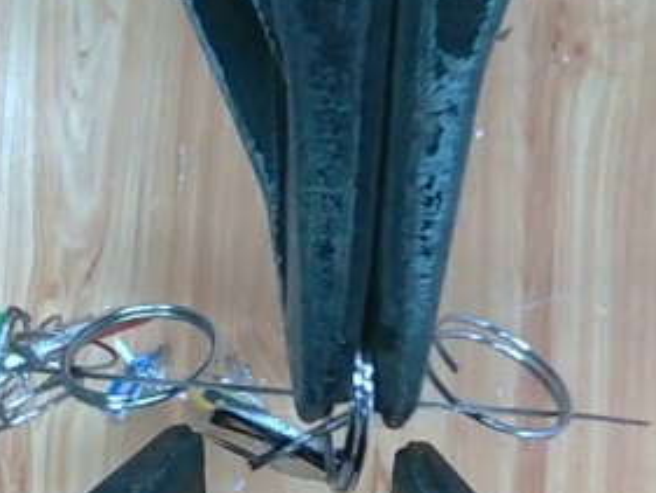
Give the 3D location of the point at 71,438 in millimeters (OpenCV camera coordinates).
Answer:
(-93, 70, 358)

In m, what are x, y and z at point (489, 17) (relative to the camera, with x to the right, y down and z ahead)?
(0.015, -0.021, 0.093)

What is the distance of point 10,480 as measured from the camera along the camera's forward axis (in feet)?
1.156

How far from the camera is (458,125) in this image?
0.317 feet

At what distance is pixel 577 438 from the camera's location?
0.409m

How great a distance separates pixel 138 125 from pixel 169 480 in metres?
0.271

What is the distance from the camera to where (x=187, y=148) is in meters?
0.380

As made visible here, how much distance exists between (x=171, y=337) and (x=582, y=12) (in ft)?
0.711

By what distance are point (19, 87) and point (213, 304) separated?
10.4 centimetres

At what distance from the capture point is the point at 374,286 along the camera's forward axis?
0.104m

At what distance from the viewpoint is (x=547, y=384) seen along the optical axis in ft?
1.317

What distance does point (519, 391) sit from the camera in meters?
0.404

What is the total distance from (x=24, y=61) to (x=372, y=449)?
193 millimetres

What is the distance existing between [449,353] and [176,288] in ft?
0.365

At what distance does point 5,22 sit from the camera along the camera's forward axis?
368 mm

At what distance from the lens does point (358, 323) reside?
105mm

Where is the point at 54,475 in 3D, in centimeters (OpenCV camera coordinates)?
(-9.9, 8.3, 35.6)
